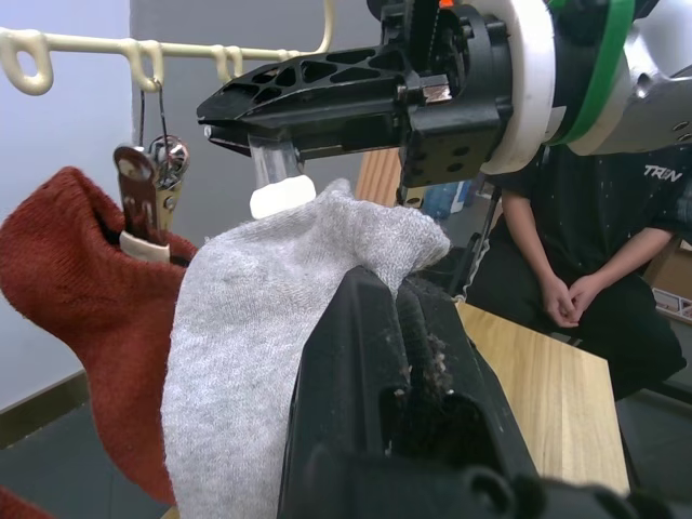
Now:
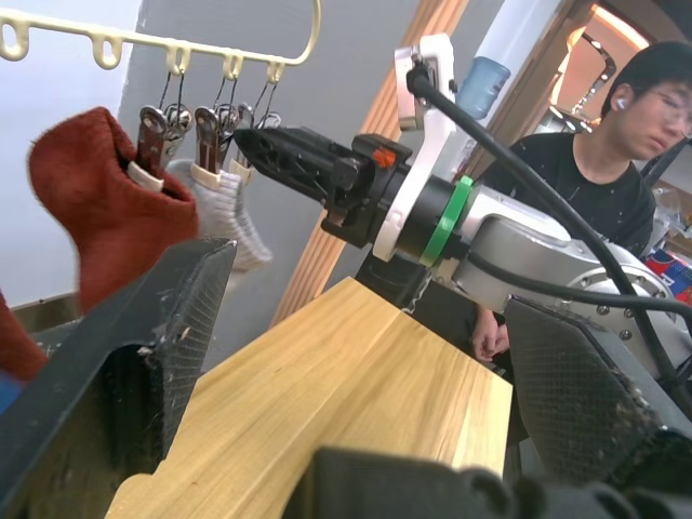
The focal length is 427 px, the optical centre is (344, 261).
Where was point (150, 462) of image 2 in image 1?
on the gripper
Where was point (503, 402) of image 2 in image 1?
[601, 383]
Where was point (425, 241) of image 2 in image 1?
moved
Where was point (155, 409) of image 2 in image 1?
on the gripper
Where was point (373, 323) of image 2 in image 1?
hidden
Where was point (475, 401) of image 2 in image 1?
[569, 387]
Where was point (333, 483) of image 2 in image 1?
on the gripper
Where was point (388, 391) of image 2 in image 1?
hidden
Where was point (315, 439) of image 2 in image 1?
hidden
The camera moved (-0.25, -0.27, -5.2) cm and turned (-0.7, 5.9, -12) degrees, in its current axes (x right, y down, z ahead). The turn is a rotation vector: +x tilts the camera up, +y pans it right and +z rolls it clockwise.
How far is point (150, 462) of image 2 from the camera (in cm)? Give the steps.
In image 1: it moves with the camera, so can't triangulate
Depth ≈ 6.8 cm
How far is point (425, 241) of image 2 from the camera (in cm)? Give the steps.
In image 1: it moved, so can't triangulate
Depth ≈ 22.8 cm
